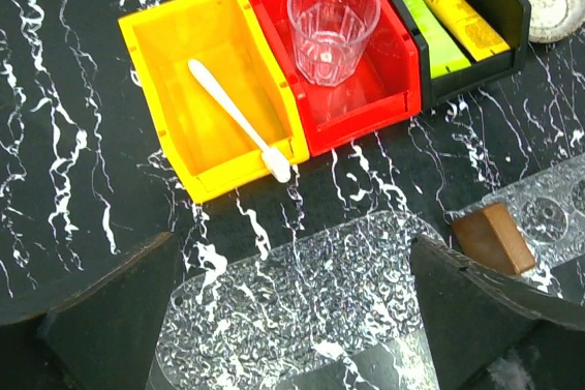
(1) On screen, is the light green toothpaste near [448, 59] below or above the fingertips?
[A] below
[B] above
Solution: [B] above
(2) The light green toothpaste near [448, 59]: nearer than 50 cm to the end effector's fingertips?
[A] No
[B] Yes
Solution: [B] Yes
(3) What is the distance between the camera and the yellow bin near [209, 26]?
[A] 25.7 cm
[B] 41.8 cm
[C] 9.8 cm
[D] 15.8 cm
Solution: [B] 41.8 cm
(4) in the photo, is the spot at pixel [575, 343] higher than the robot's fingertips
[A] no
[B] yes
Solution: [A] no
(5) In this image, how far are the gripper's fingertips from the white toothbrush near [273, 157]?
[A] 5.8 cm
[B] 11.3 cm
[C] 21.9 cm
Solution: [C] 21.9 cm
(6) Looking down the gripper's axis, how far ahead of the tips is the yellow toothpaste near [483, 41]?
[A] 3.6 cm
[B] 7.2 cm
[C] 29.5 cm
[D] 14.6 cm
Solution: [C] 29.5 cm
